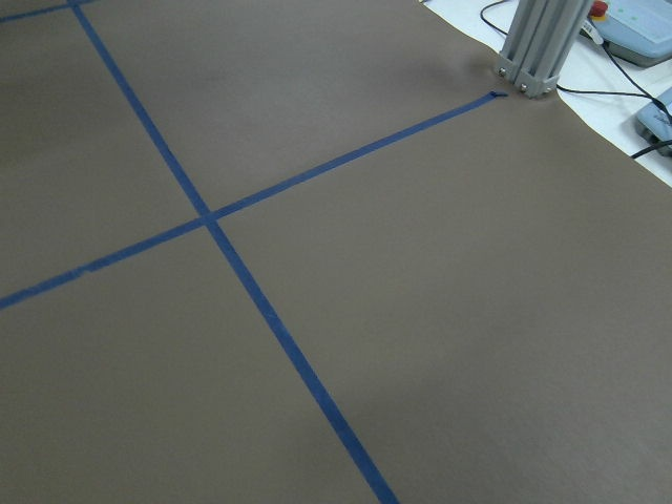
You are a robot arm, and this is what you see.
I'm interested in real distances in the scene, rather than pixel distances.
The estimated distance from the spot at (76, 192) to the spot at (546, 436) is 419 millimeters.
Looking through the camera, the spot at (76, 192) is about 424 millimeters away.
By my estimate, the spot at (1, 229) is 397 millimeters from the camera.
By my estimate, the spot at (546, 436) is 324 millimeters from the camera.
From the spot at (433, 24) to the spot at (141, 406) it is 557 millimeters.
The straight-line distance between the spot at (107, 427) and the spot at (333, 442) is 145 millimeters.
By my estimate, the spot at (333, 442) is 314 millimeters from the camera.
